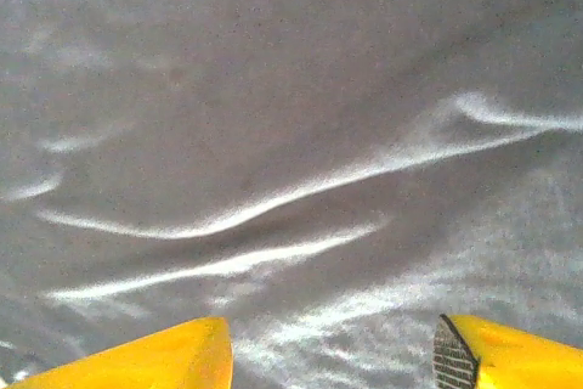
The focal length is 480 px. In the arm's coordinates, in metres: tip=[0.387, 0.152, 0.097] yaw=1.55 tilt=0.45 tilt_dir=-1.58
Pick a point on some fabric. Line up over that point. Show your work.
Fabric: at (332, 107)
Spot straight below the gripper: (437, 167)
Offset right in the image: about -0.037 m
Offset up in the image: about 0.015 m
Image right, in the arm's axes = (cos(yaw), sin(yaw)) = (cos(1.55), sin(1.55)) = (0.021, 1.000)
Image up, in the arm's axes = (-sin(yaw), cos(yaw)) = (-1.000, 0.021)
Move = offset right * image right + offset up * image up = -0.037 * (0.021, 1.000) + 0.015 * (-1.000, 0.021) = (-0.016, -0.037) m
Goal = tip + move = (0.387, 0.152) + (-0.016, -0.037) = (0.371, 0.115) m
Length of the move = sqrt((-0.016)^2 + (-0.037)^2) = 0.040 m
Lined up before the move (within 0.02 m)? 0.040 >= 0.02, so no
